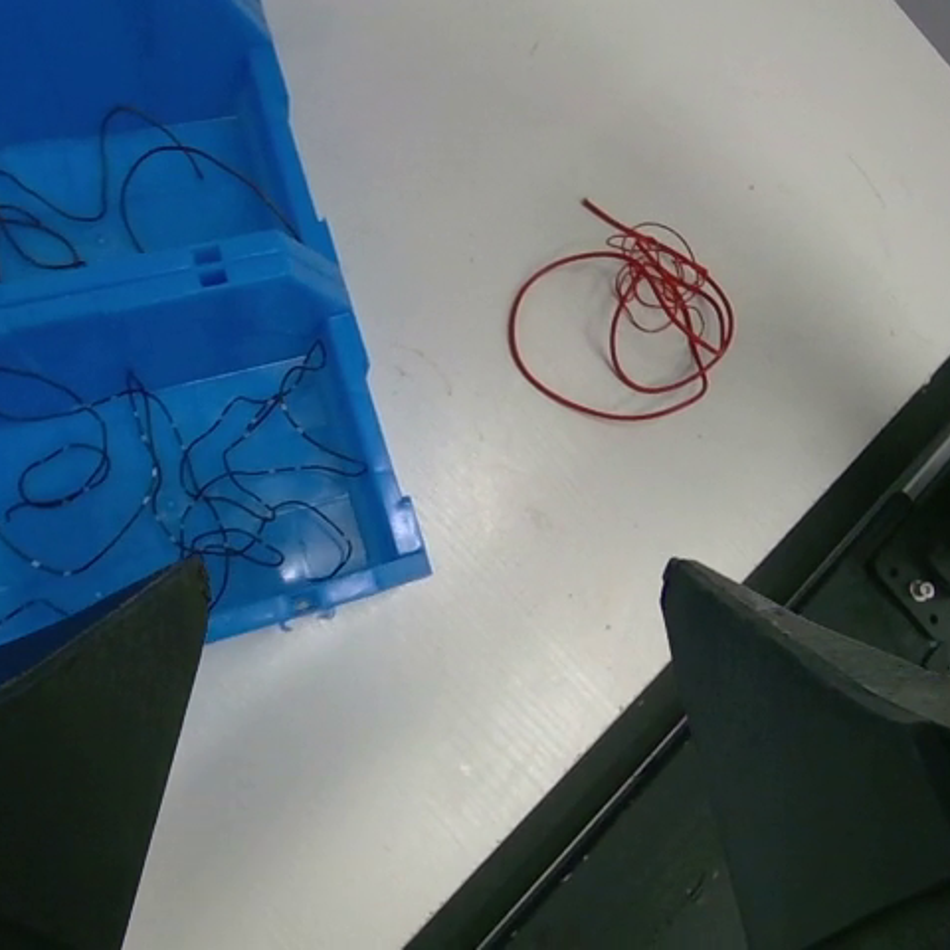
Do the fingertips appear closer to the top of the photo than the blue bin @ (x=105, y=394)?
No.
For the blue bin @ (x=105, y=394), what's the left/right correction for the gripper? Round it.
Left by 17 cm.
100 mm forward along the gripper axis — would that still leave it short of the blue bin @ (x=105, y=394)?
Yes.
